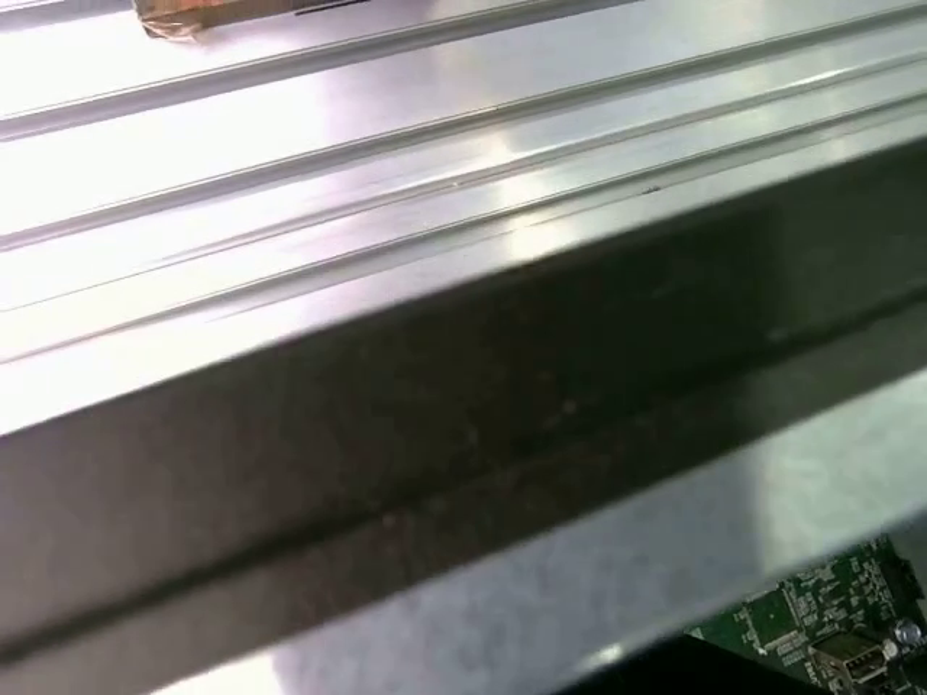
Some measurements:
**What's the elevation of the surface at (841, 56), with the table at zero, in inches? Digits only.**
0.0

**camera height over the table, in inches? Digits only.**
7.4

